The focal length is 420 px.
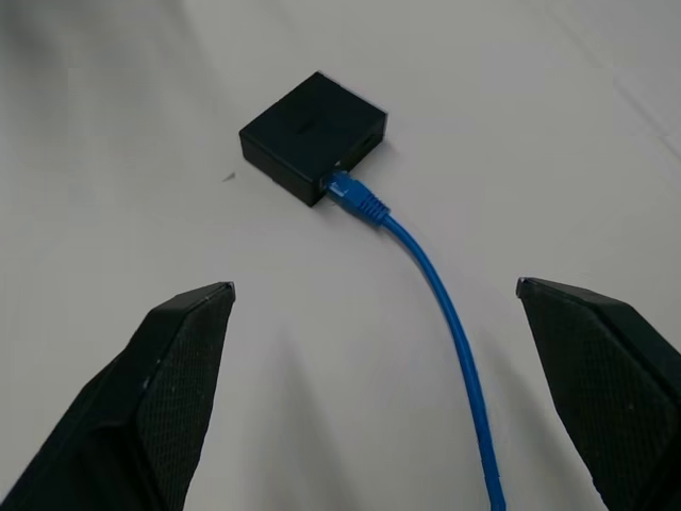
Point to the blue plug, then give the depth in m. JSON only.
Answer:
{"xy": [353, 197], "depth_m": 0.173}

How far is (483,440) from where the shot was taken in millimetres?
137

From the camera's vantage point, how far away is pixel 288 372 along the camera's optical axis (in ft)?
0.492

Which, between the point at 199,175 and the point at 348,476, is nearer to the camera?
the point at 348,476

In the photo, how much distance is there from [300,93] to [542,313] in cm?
14.6

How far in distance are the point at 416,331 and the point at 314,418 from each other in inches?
1.93

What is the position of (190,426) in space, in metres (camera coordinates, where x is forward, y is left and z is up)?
(0.074, 0.026, -0.030)

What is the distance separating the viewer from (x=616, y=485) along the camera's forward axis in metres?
0.067

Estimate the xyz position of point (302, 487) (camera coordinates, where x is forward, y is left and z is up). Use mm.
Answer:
(134, 11, -75)

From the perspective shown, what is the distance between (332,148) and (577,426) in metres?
0.135

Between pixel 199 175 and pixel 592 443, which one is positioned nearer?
pixel 592 443

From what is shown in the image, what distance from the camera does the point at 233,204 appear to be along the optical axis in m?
0.184

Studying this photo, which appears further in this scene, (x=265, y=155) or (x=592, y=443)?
(x=265, y=155)

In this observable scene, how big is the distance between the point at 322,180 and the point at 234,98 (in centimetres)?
7.3

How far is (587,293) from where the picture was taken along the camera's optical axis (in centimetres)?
8.4

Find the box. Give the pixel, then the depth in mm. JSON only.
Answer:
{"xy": [313, 134], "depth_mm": 182}

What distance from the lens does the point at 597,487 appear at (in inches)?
2.83

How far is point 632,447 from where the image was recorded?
0.209 feet

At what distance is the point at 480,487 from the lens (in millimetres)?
133
